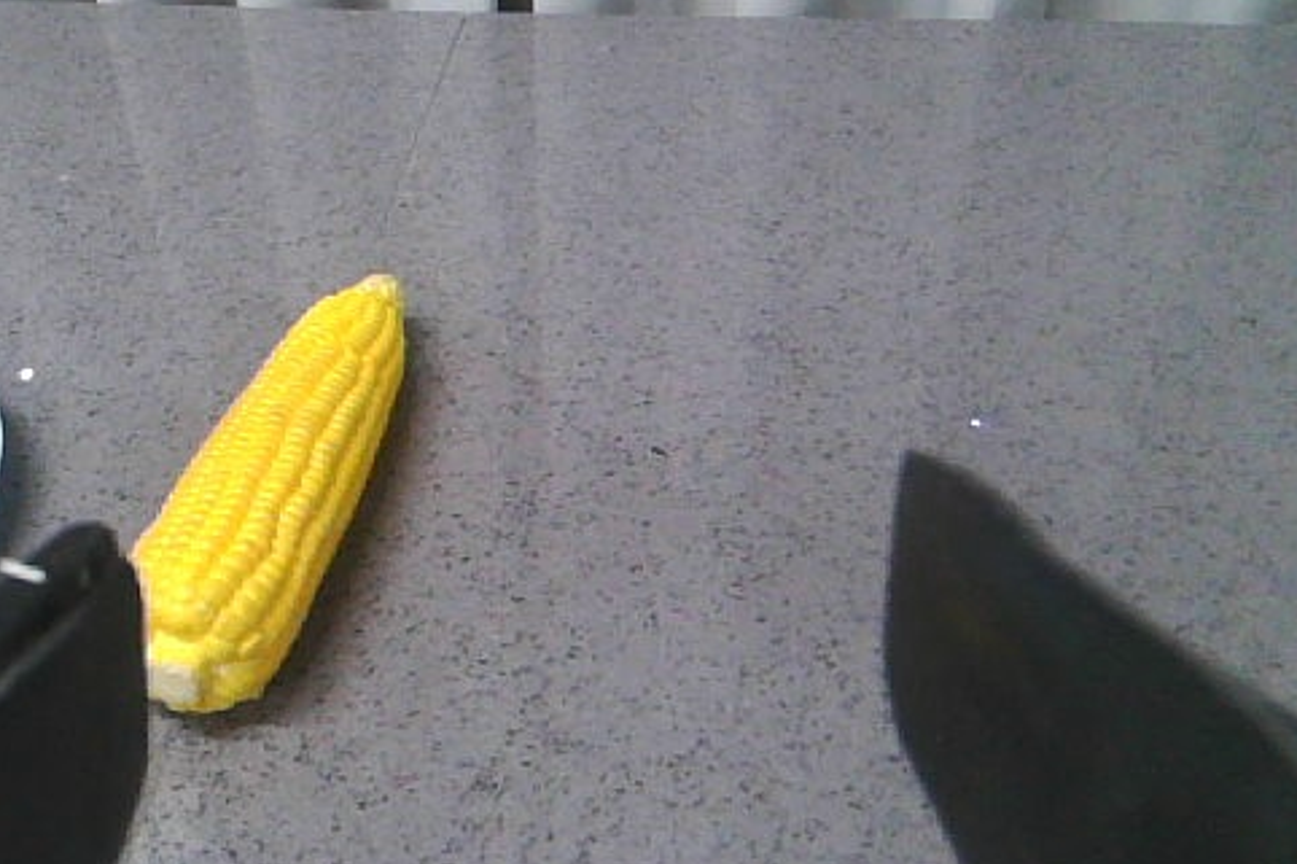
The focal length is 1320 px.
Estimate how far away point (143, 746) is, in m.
0.114
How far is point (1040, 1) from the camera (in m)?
0.728
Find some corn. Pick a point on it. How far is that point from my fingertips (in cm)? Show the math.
Where the fingertips would meet: pixel (531, 609), depth ≈ 11.7 cm
Corn: pixel (232, 558), depth ≈ 34.5 cm
Forward = object depth − fingertip depth = 34.5 − 11.7 = 22.8 cm
Right of the fingertips ≈ -7.2 cm
Down from the fingertips ≈ 4.9 cm
Total distance = √(forward² + right² + down²) = √(22.8² + (-7.2)² + 4.9²) = 24.4 cm
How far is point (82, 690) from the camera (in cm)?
10.0
